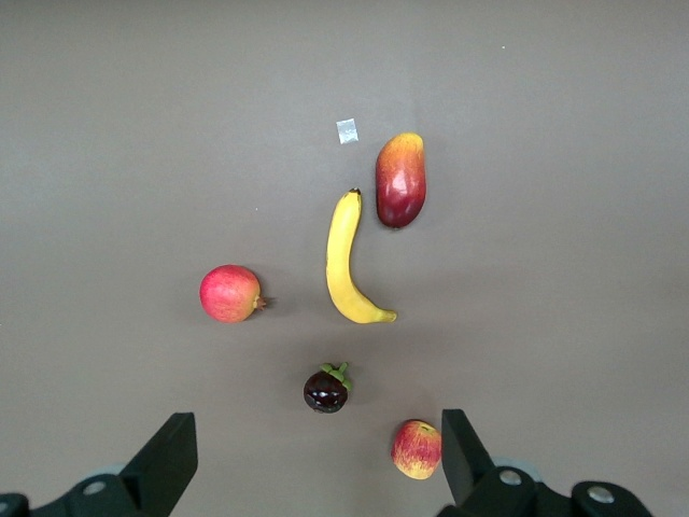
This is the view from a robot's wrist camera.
[INFO] lateral move to align with the banana: right: 1.3 cm
[INFO] the banana offset from the gripper tips along pointing direction: 39.6 cm
